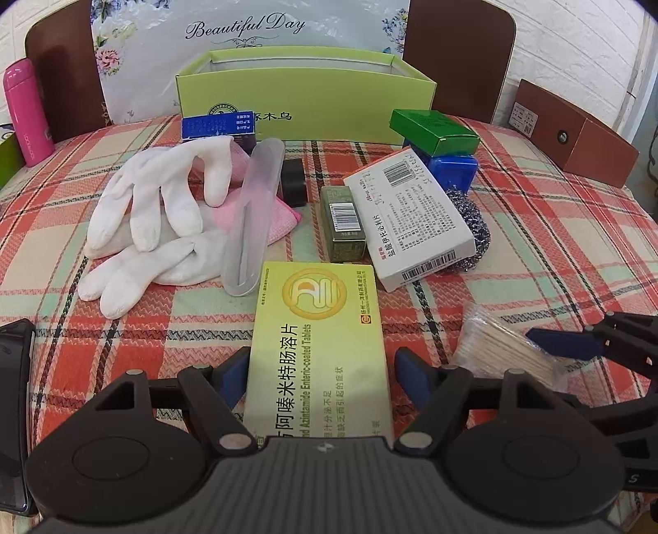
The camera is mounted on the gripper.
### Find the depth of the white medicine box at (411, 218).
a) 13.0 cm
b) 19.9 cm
b)

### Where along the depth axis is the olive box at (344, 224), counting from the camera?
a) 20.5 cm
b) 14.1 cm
a)

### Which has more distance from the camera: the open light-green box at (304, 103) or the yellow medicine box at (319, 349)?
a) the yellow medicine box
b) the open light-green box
b)

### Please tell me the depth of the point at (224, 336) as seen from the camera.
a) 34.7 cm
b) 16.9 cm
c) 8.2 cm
b)

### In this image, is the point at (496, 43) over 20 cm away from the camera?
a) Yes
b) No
a)

